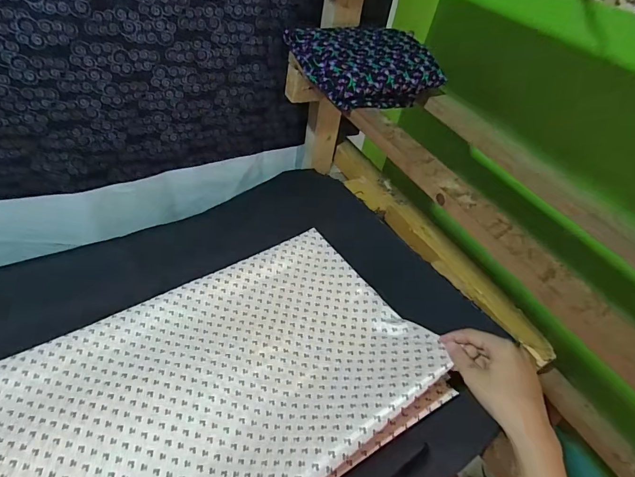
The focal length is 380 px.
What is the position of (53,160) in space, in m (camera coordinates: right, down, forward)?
(-0.446, -0.131, 0.609)

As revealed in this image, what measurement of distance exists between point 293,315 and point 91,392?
0.259m

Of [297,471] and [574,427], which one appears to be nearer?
[297,471]

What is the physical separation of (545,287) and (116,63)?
2.110ft

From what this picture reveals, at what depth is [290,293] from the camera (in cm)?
56.0

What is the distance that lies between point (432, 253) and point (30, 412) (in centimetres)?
59.6

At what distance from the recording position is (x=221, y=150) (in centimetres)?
77.7

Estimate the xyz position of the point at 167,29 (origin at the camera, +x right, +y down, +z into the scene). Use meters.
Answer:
(-0.234, -0.324, 0.563)

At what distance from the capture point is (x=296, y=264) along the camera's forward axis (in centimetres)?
59.3

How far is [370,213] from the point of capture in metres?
0.707

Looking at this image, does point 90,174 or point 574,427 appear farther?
point 90,174

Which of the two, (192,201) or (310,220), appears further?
(192,201)

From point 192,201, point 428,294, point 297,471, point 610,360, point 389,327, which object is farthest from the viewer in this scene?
point 192,201

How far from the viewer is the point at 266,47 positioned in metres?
0.672

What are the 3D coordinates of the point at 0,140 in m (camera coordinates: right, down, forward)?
(-0.496, -0.154, 0.559)

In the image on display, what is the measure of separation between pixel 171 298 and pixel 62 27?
0.404 metres

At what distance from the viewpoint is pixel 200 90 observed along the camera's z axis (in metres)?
0.661

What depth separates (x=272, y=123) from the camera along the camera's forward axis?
0.787 meters

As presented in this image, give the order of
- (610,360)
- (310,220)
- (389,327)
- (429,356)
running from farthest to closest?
(310,220)
(389,327)
(429,356)
(610,360)

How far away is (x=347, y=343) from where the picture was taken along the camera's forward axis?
50.4 centimetres

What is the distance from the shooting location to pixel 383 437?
41.9 cm

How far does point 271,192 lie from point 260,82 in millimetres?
213

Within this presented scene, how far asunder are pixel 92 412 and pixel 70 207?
42.9 cm
